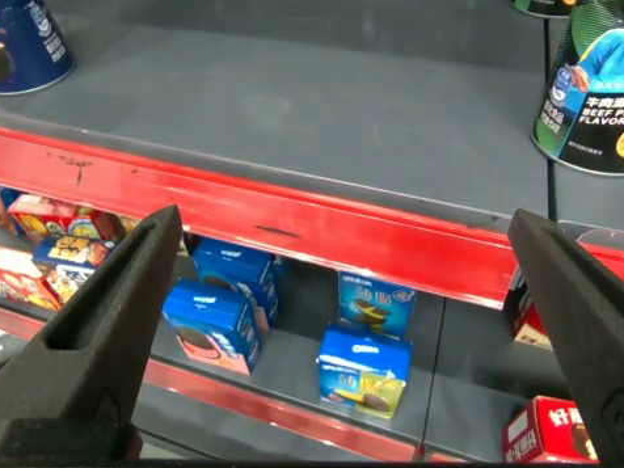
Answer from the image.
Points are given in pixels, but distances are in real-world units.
The direct distance between the spot at pixel (450, 143) and the spot at pixel (12, 405) works out to 23.2 cm.
The photo places the spot at pixel (371, 324) at a depth of 57.8 cm.
The depth of the spot at pixel (606, 361) is 8.0 cm.
The distance from the camera to the spot at pixel (12, 405) is 6.5 cm.
The photo places the spot at pixel (397, 353) at a depth of 46.4 cm.
